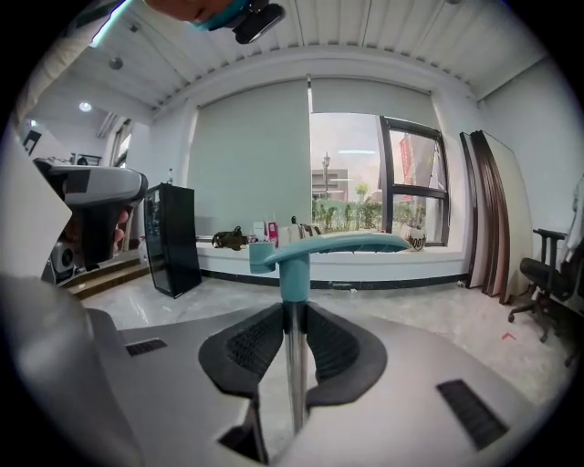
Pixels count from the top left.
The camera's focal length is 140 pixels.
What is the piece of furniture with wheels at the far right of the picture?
A black office chair
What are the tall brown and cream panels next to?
The tall panels are next to the window, against the wall on its right.
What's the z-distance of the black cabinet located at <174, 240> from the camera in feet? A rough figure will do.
Looks like 4 feet.
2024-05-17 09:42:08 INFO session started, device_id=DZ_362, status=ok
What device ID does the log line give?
DZ_362
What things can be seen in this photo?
A teal T-shaped tool held in black gripper fingers, a black cabinet, a window with blinds, folded brown and cream panels, and a black office chair.
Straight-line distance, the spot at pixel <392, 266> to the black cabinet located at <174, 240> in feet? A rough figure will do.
Looks like 7 feet.
